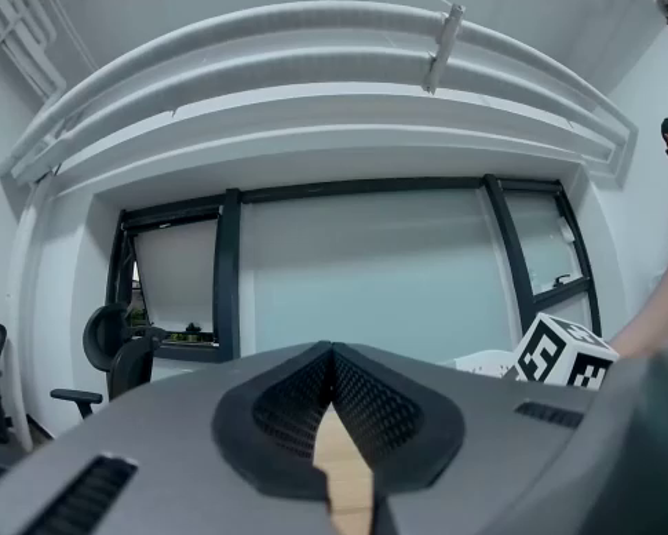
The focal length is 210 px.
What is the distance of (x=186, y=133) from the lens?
83.0cm

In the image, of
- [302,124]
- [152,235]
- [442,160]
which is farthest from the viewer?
[152,235]

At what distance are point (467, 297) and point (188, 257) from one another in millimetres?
1757

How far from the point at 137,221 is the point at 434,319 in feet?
6.504

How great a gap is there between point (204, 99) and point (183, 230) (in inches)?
32.66

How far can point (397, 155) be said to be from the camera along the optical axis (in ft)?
3.114

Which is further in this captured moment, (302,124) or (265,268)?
(265,268)

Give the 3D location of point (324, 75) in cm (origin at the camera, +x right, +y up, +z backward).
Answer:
(-3.8, 79.4, -65.2)

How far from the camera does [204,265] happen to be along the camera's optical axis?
1199 millimetres

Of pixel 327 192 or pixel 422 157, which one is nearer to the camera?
pixel 422 157

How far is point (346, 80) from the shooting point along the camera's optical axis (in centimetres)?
68.5

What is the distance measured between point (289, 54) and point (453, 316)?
150.7 cm

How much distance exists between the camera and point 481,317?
1.084 metres

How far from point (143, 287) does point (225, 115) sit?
132.9 cm

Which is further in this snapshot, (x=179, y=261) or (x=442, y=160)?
(x=179, y=261)

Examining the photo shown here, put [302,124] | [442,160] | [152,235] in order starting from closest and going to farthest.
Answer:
1. [302,124]
2. [442,160]
3. [152,235]

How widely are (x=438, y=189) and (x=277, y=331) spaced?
4.324 feet

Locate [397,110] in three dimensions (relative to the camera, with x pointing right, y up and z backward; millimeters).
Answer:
(339, 812, -885)

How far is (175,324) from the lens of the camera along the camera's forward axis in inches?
50.03

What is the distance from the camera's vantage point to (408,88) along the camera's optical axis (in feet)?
2.591

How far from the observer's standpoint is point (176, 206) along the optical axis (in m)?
1.091

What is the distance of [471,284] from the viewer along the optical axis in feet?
3.679

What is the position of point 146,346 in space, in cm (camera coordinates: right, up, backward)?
(-54.2, -24.6, -47.0)
